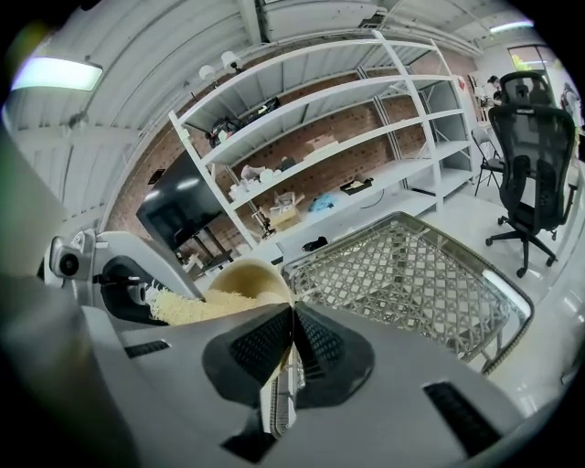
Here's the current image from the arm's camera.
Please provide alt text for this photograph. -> A fisheye view past a gripper shows a container of pale granules beside a metal basket, with white shelving behind them.
Which is more close to camera, point 237,171 or the point seen at 187,309? -> the point seen at 187,309
Can you see whether point 242,212 or point 301,131 is farther from the camera? -> point 242,212
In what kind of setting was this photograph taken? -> It was taken in an indoor workshop or laboratory space with a brick wall and a white ceiling.
Which one's nearer, point 201,144 or point 271,108? -> point 271,108
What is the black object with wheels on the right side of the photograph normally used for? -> It is an office chair, which is normally used for sitting at a desk.
